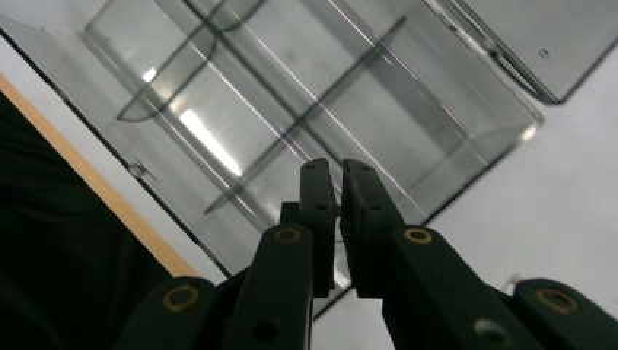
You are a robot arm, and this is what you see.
[request] Range to the lid seen at column 538, row 37? A rough figure will do.
[reply] Depth: 6 inches.
[request] What's the z-distance of the spot at column 446, row 54 from the camera? A rough figure will do.
[reply] That's 6 inches.
[request] Find the real distance, not the image one, between the spot at column 467, row 201 and the spot at column 446, row 54. A rough figure will do.
[reply] About 3 inches apart.
[request] How far back from the lens is the spot at column 108, row 238? A rough figure will do.
[reply] The spot at column 108, row 238 sits about 10 inches away.
